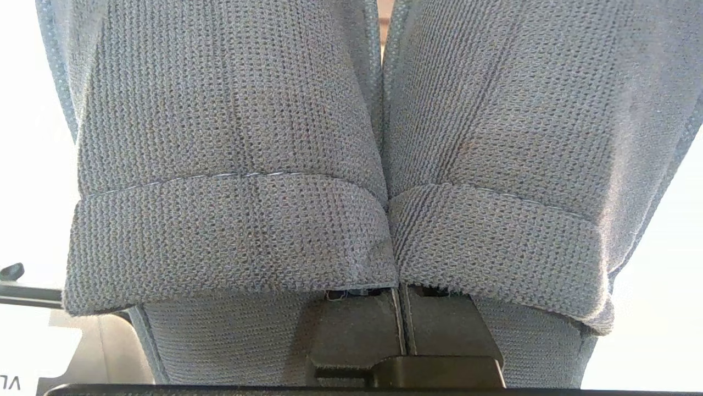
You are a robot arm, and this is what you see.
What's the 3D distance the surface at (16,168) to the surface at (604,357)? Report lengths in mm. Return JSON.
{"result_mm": 1016}
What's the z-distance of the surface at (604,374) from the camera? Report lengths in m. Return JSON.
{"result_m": 0.571}
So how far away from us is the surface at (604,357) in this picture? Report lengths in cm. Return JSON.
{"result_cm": 57.2}
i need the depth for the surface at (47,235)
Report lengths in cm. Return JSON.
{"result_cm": 56.8}
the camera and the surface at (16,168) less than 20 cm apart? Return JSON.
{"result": false}
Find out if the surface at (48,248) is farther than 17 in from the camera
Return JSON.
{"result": true}
